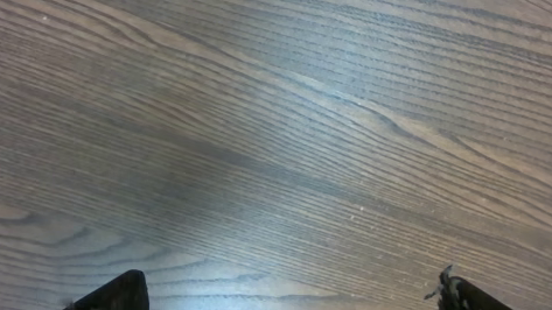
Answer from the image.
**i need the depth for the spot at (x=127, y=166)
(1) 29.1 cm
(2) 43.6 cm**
(1)

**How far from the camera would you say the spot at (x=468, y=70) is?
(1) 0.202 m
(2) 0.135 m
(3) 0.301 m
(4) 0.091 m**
(3)

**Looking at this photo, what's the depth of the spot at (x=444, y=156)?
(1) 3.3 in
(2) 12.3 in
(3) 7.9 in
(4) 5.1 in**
(2)

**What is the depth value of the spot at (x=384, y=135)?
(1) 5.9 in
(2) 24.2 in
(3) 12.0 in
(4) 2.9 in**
(3)

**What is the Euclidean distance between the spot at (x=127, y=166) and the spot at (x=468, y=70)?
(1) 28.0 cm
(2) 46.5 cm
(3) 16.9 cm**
(1)

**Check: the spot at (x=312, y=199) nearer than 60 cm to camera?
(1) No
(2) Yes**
(2)

